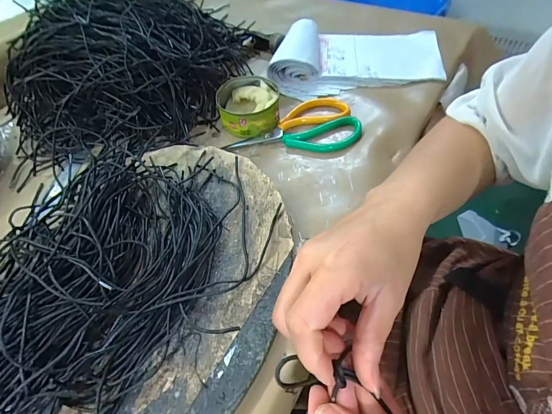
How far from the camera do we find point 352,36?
0.520 meters

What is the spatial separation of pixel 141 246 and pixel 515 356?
331mm

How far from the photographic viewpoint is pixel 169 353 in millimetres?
274

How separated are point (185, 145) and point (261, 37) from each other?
0.244m

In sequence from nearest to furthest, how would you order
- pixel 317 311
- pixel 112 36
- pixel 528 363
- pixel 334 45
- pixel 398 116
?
pixel 317 311, pixel 528 363, pixel 112 36, pixel 398 116, pixel 334 45

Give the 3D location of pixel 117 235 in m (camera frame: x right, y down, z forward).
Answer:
(-0.151, 0.027, 0.319)

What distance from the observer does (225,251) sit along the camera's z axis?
12.92 inches

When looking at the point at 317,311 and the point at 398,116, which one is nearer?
the point at 317,311

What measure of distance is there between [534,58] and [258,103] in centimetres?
28.3

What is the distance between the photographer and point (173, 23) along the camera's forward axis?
416 mm

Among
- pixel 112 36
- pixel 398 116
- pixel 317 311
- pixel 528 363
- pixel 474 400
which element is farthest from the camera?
pixel 398 116

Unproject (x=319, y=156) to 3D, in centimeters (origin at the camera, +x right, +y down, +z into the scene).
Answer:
(5.4, -6.2, 41.3)

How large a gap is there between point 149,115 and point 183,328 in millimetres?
268

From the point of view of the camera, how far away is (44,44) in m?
0.397

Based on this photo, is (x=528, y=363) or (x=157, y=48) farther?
(x=157, y=48)

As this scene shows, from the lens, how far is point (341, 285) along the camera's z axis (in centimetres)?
17.8

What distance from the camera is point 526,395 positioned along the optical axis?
244 millimetres

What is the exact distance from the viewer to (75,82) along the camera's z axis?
1.316 feet

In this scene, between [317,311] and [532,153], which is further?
[532,153]

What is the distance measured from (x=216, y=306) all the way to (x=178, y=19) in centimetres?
35.3

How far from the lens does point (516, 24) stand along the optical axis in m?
1.119

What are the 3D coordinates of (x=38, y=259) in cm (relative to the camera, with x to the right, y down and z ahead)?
(-20.5, 4.5, 28.7)

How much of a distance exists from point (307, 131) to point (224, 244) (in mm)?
194
